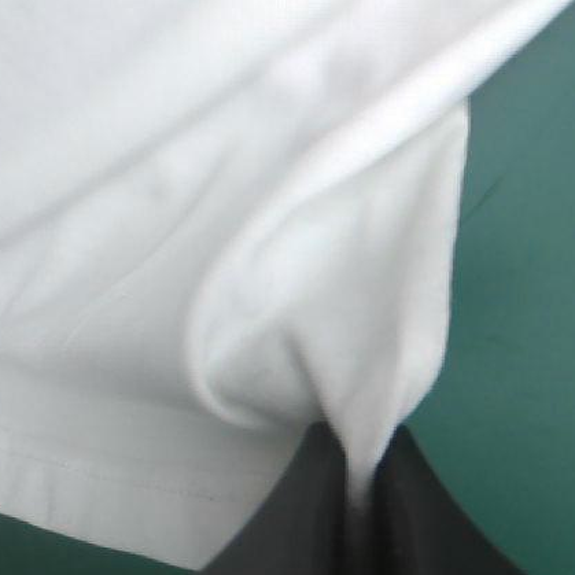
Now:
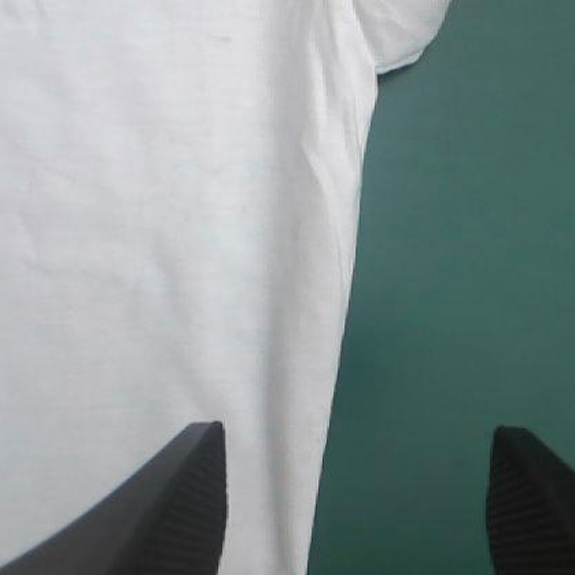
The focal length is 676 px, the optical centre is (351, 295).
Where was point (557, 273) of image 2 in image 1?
out of view
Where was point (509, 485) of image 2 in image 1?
on the gripper
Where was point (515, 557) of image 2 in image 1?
on the gripper
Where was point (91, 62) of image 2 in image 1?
out of view
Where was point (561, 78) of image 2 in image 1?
out of view
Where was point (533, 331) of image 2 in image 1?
out of view
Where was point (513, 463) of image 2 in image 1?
on the gripper
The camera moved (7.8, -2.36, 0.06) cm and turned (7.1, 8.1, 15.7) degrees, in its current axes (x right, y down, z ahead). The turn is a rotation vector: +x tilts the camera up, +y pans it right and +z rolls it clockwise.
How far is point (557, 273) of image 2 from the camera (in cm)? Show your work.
Match in image 1: out of view, so can't triangulate
Estimated depth ≈ 24.0 cm
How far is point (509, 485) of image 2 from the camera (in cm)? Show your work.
Match in image 1: it moves with the camera, so can't triangulate
Estimated depth ≈ 10.8 cm
